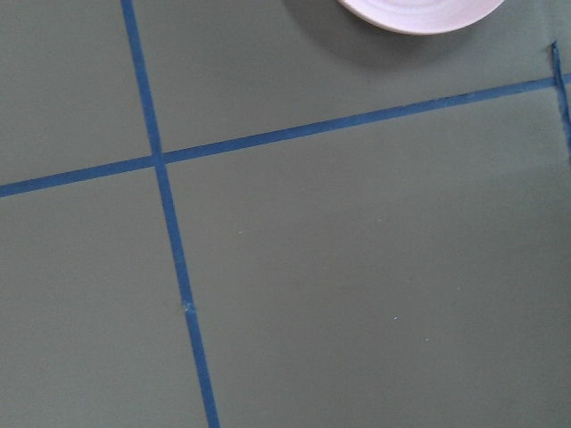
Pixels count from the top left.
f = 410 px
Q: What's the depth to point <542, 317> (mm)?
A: 417
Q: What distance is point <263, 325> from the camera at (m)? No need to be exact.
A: 0.39
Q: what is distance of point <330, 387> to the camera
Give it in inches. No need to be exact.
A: 15
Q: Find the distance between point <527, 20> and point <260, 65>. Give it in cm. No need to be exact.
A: 27
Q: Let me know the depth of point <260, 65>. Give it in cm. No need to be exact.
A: 38
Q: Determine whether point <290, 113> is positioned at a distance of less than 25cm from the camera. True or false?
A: False
